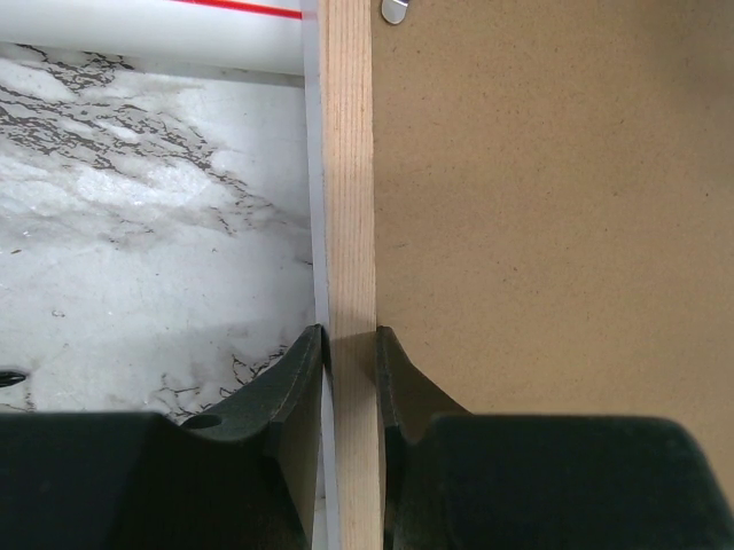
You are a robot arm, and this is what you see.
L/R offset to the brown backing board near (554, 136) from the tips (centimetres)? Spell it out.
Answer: seven centimetres right
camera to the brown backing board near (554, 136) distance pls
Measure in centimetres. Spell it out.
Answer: sixteen centimetres
